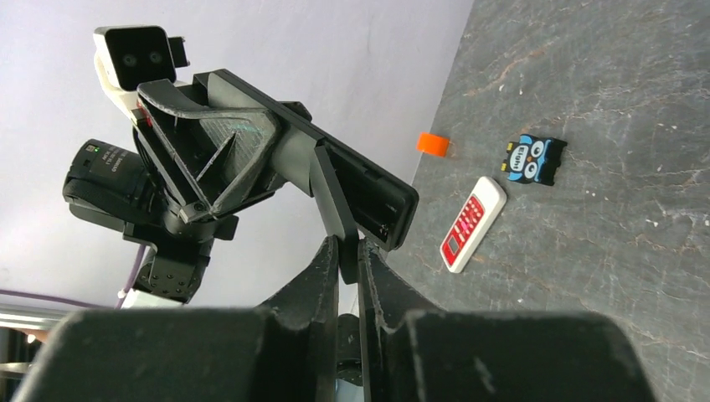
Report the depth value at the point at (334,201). 15.1 centimeters
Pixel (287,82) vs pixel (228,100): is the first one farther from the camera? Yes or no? yes
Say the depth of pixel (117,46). 24.5 centimeters
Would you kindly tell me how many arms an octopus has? An octopus has eight arms.
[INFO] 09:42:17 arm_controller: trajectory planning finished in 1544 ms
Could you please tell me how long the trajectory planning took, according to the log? The trajectory planning took 1544 ms.
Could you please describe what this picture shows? A gripper's dark fingers are in the foreground near another robotic gripper, with a white and red calculator-like object, a small black and blue item with a cartoon face, and a small orange object on a grey marbled surface.
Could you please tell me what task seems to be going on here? Possibly robotic handling of small tabletop objects.
